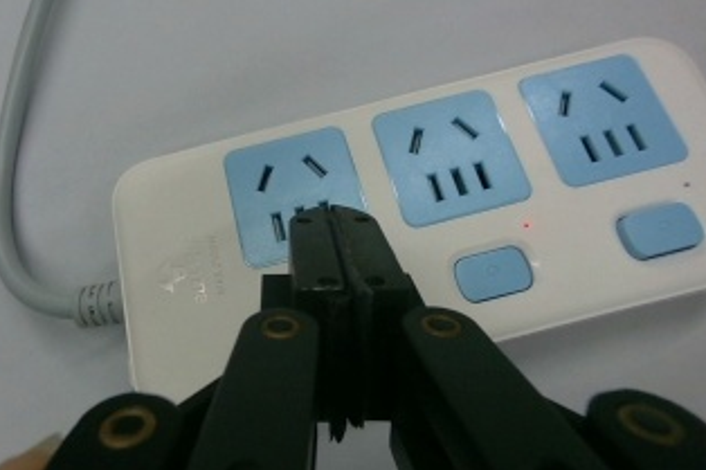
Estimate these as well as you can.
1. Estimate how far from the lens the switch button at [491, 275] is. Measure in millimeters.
Approximately 120 millimeters.
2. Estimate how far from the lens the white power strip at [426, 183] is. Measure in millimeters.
Approximately 128 millimeters.
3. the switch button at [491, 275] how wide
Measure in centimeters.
Approximately 1.1 centimeters.
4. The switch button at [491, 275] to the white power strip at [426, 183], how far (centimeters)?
Approximately 2.8 centimeters.
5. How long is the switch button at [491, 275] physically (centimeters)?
Approximately 1.8 centimeters.
